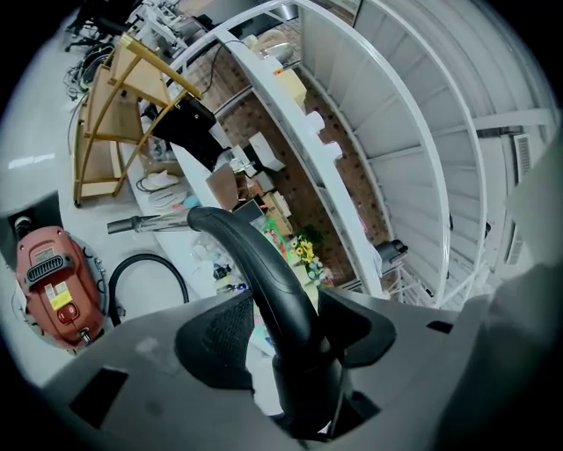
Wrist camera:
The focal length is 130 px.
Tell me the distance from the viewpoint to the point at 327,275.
0.900m

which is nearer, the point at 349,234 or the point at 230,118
the point at 349,234

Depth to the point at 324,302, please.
0.080m

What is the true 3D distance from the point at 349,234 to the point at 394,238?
0.925m

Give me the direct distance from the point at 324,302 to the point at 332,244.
1.158m

